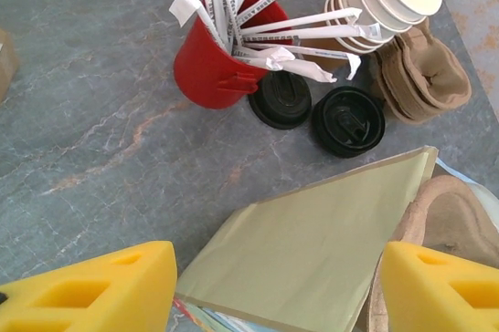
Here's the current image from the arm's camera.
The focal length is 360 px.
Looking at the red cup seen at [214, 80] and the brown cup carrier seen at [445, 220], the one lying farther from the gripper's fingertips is the red cup.
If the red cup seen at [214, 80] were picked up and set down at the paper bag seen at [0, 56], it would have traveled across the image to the left.
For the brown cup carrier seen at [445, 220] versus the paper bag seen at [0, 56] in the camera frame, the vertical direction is down.
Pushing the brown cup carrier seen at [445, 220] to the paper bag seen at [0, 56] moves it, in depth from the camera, farther
